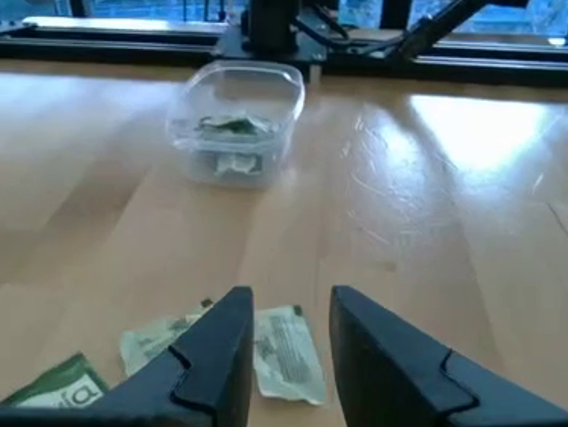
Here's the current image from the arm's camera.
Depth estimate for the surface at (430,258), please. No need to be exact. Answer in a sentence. I'd estimate 13 in.
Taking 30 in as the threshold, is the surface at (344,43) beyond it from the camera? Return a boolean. False
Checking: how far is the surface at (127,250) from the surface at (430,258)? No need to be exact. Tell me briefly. Around 8 in, point to point.
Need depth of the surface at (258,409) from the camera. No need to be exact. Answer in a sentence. I'd say 9 in.
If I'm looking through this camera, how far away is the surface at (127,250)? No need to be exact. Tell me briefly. Approximately 12 in.
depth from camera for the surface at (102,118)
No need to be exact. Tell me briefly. Looks like 18 in.
